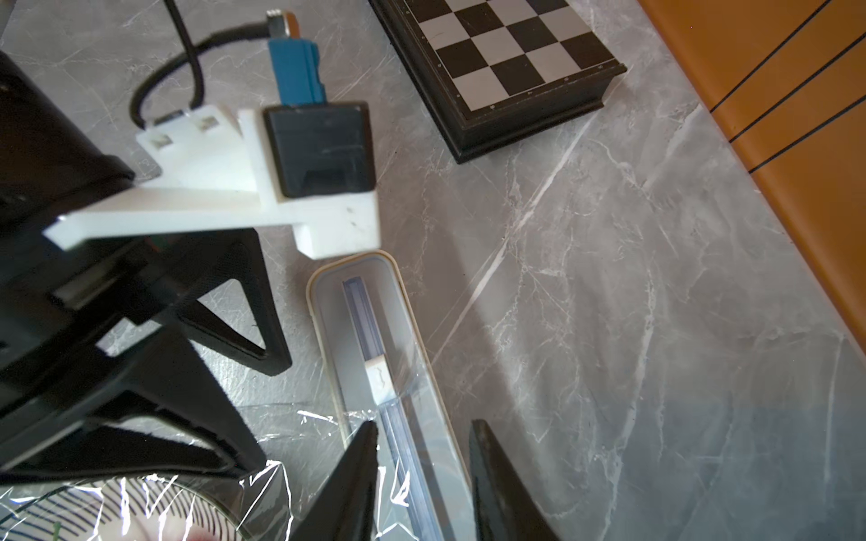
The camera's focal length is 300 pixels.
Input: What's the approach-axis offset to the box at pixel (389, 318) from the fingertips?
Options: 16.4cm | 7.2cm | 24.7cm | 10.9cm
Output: 7.2cm
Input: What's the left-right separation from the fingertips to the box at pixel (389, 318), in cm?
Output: 2.0cm to the left
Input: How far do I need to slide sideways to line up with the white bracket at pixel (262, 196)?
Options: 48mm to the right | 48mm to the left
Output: 48mm to the left
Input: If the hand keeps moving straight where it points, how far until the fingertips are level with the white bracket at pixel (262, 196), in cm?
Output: 2.4cm
